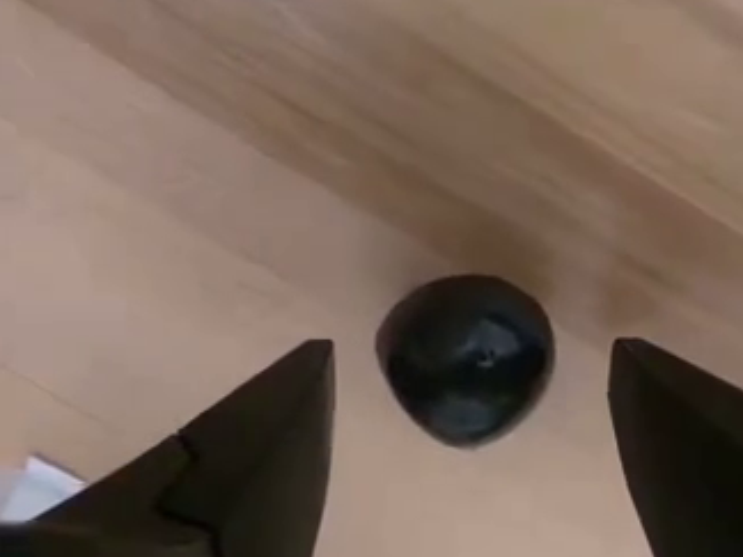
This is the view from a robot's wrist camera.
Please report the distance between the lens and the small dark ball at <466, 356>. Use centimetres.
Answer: 10.9
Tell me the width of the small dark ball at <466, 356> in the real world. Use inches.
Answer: 1.0
